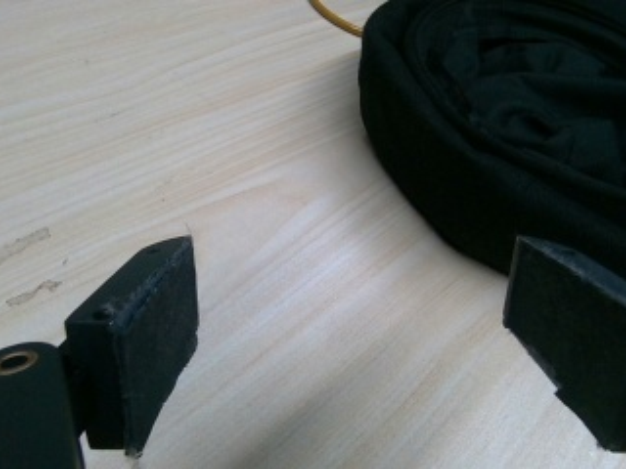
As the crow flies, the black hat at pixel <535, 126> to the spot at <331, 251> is 113mm.
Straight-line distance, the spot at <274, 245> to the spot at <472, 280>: 90mm.
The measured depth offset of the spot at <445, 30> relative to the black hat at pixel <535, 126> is 44mm.
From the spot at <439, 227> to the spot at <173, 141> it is 141mm.
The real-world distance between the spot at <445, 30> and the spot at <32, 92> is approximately 232mm.
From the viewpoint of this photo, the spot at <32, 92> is 227mm away.
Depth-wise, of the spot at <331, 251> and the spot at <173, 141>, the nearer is the spot at <331, 251>.
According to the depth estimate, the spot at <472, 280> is 189mm from the camera.
